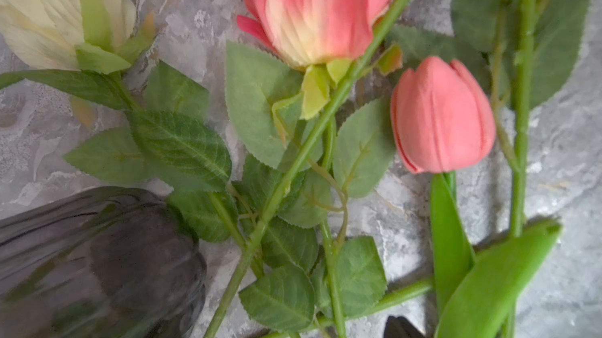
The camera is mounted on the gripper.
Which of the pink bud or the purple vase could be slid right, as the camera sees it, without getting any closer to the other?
the pink bud
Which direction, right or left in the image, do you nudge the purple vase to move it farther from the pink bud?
left
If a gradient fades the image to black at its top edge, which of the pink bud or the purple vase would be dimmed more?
the pink bud
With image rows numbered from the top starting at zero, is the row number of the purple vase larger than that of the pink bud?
yes
